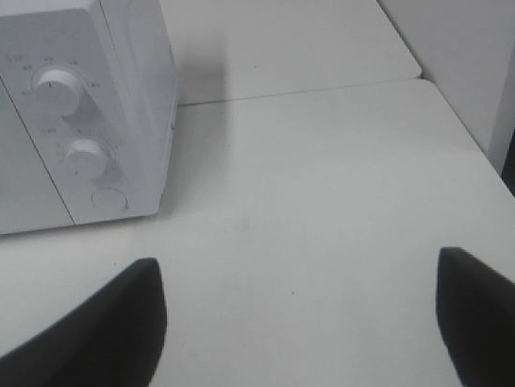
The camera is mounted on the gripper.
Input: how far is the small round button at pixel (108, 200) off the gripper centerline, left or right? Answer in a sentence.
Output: Relative to the jaws, the side-to-side position of the small round button at pixel (108, 200) is 169 millimetres to the left.
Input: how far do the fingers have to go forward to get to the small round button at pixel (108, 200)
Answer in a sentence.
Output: The remaining forward travel before the fingers are even with the small round button at pixel (108, 200) is 311 millimetres.
